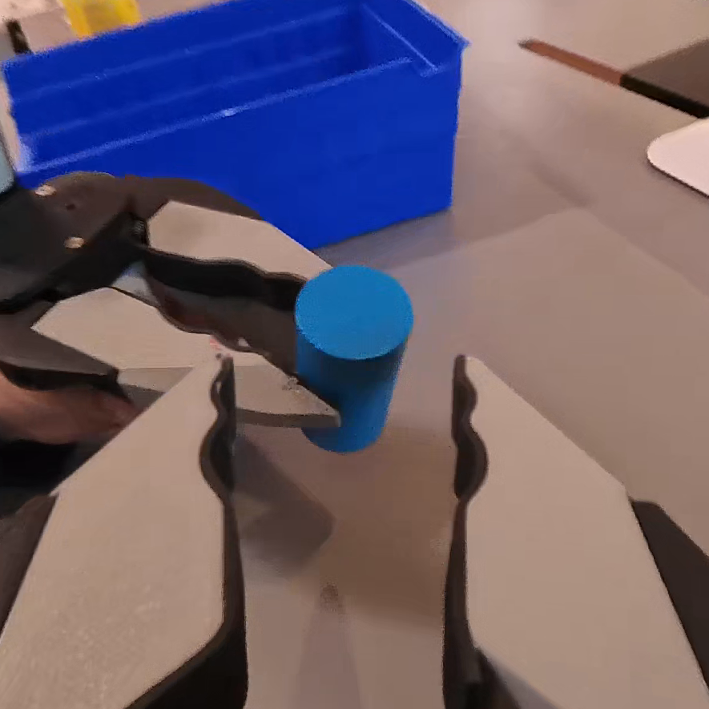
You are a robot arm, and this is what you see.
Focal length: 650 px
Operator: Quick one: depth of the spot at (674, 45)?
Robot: 58.3 centimetres
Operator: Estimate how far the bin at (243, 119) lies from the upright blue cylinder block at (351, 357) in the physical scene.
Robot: 23.9 centimetres
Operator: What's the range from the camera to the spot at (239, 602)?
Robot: 7.4 centimetres
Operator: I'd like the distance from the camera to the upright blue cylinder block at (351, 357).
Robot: 16.2 centimetres
